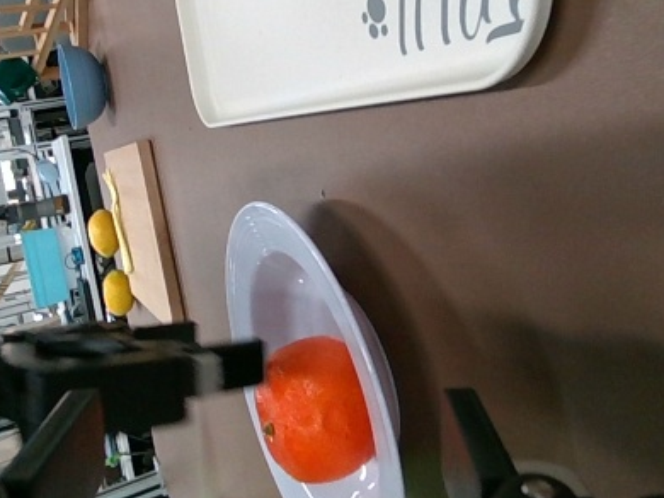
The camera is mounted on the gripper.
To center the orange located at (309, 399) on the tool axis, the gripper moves 9 millimeters right and 72 millimeters down.
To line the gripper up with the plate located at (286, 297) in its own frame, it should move 5 millimeters left and 52 millimeters down.
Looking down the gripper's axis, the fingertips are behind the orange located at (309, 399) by 149 millimeters.
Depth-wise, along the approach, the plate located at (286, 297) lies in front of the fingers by 246 millimeters.
